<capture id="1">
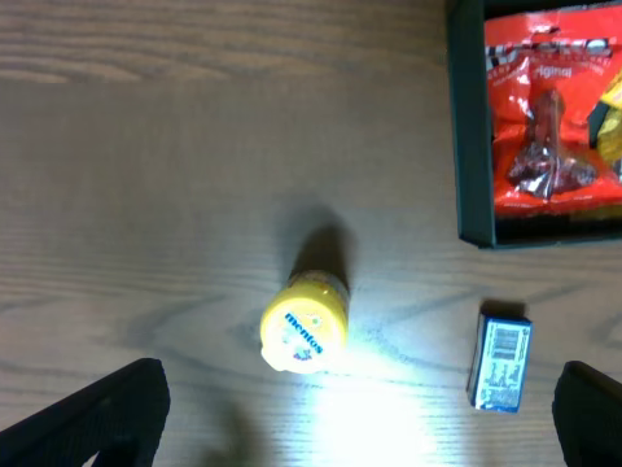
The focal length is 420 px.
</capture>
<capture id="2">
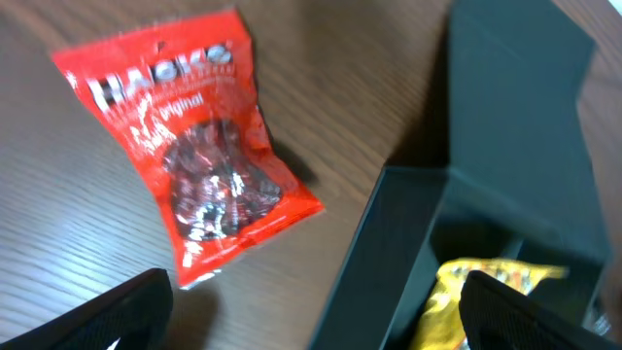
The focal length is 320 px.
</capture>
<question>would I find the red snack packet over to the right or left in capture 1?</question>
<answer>Right</answer>
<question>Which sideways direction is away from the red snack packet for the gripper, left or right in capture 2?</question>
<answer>Right</answer>
